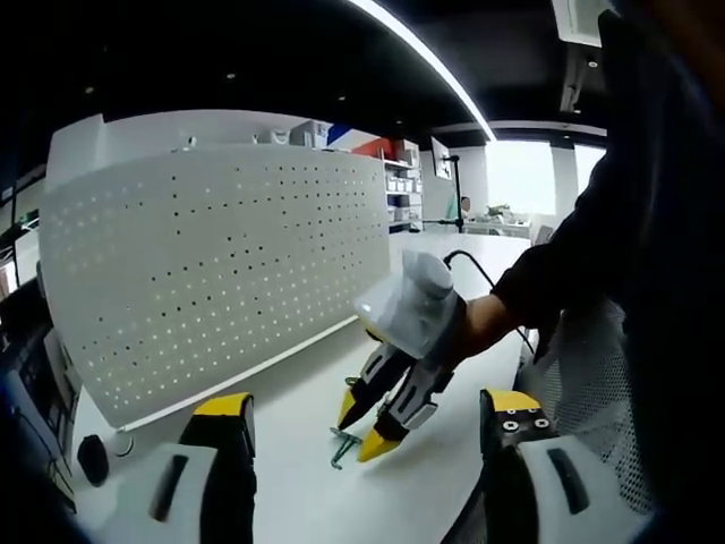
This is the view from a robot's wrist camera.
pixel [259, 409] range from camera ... 28.5 cm
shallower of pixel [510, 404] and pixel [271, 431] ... pixel [510, 404]
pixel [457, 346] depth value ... 19.6 cm
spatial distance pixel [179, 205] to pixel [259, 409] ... 30.7 cm
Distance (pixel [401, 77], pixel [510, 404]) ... 368.9 cm
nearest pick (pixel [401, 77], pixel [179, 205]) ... pixel [179, 205]
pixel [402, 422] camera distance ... 18.1 cm
